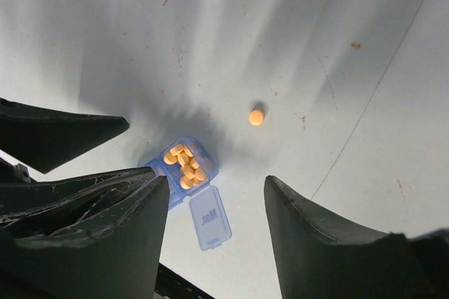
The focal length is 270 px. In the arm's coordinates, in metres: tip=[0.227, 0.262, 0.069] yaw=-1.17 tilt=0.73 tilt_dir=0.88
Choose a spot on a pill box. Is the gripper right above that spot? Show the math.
Pill box: at (166, 169)
Where the gripper would land: (244, 156)
Offset right in the image ≈ -0.055 m
Offset up in the image ≈ -0.010 m
Image right, in the arm's axes = (cos(yaw), sin(yaw)) = (cos(-1.17), sin(-1.17)) = (0.390, -0.921)
Image up, in the arm's axes = (-sin(yaw), cos(yaw)) = (0.921, 0.390)
Move = offset right × image right + offset up × image up = -0.055 × (0.390, -0.921) + (-0.010) × (0.921, 0.390) = (-0.031, 0.047) m
New position = tip + move = (0.227, 0.262) + (-0.031, 0.047) = (0.196, 0.309) m
Length of the move = √((-0.031)² + 0.047²) = 0.056 m
Lined up (within 0.02 m)? 0.056 ≥ 0.02, so no
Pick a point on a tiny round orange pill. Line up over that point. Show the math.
Tiny round orange pill: at (186, 183)
Where the gripper would land: (244, 156)
Offset right in the image ≈ -0.039 m
Offset up in the image ≈ -0.019 m
Image right, in the arm's axes = (cos(yaw), sin(yaw)) = (cos(-1.17), sin(-1.17)) = (0.390, -0.921)
Image up, in the arm's axes = (-sin(yaw), cos(yaw)) = (0.921, 0.390)
Move = offset right × image right + offset up × image up = -0.039 × (0.390, -0.921) + (-0.019) × (0.921, 0.390) = (-0.033, 0.029) m
New position = tip + move = (0.227, 0.262) + (-0.033, 0.029) = (0.194, 0.291) m
Length of the move = √((-0.033)² + 0.029²) = 0.044 m
Already lined up (within 0.02 m)? 0.044 ≥ 0.02, so no
